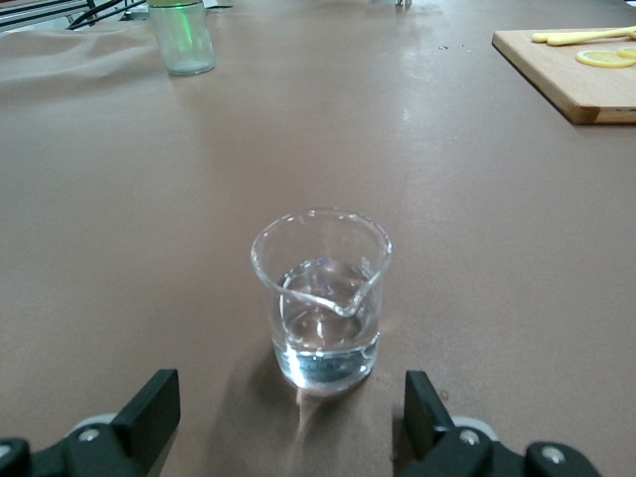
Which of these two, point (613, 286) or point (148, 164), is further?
point (148, 164)

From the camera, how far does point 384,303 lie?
0.624ft

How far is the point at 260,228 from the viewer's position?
24.4 cm

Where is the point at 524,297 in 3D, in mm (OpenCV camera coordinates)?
(100, 28, 188)

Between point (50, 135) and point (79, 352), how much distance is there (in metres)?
0.305

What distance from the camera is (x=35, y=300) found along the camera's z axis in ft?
0.664

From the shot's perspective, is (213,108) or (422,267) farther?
(213,108)

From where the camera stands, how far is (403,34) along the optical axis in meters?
0.665

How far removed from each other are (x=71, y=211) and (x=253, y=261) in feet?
0.519

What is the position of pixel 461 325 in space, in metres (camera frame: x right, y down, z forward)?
(0.065, 0.039, 0.177)

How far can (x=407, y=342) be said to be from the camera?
0.172 meters

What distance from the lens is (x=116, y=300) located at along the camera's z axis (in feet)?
0.655

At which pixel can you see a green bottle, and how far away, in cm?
(182, 35), 50.5 cm

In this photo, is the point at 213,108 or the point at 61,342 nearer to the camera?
the point at 61,342

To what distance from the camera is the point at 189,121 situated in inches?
15.54

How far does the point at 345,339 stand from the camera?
0.169 meters

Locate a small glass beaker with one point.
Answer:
(323,298)

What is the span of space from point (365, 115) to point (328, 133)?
0.053 m

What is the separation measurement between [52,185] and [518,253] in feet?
1.107
